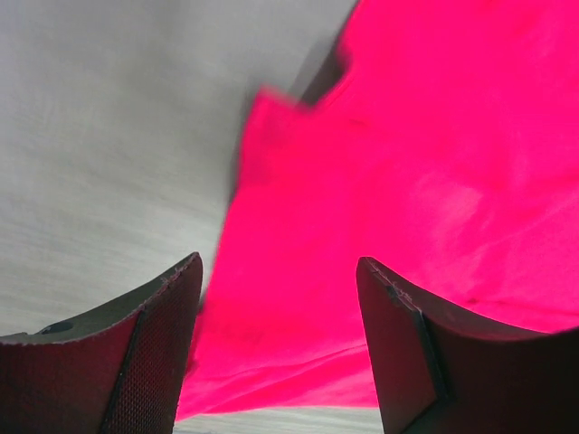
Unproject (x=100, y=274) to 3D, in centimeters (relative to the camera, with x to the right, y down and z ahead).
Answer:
(-10.5, 3.1, 19.6)

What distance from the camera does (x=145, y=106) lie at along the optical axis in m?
0.172

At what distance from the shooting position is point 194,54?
0.170 m

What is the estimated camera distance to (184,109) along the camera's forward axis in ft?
0.583

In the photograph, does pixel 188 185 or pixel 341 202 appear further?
pixel 341 202

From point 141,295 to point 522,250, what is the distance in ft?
0.968

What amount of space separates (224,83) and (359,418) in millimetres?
292

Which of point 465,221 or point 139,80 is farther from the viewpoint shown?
point 465,221

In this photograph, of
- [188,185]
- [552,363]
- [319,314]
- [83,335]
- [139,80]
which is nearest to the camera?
[552,363]

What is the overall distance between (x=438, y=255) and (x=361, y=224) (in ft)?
0.238

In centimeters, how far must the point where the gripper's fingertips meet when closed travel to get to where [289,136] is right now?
7.6

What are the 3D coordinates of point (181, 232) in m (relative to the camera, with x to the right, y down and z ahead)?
(-0.062, 0.008, 0.201)

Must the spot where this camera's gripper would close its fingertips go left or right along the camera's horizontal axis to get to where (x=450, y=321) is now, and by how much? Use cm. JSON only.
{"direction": "right", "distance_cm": 3.9}

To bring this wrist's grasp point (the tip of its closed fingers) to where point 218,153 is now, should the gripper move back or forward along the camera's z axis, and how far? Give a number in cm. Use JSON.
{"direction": "forward", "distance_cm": 4.1}

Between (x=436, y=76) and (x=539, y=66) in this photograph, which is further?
(x=539, y=66)

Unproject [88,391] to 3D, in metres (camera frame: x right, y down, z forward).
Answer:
(-0.036, 0.031, 0.062)

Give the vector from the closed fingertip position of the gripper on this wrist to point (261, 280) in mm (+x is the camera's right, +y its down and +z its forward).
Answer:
(-15, 21, 74)

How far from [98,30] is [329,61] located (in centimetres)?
11.2

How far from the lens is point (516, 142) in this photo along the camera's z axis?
0.242 metres

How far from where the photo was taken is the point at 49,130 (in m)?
0.164

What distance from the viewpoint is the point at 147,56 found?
16.5 centimetres

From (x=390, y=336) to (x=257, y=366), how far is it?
0.468ft

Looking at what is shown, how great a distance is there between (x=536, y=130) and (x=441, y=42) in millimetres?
103

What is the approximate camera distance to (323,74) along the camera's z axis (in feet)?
0.629

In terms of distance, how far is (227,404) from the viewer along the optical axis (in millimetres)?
237

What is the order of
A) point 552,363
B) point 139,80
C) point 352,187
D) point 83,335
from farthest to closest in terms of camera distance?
point 352,187 > point 139,80 > point 83,335 > point 552,363

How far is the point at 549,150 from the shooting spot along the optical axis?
0.253 metres
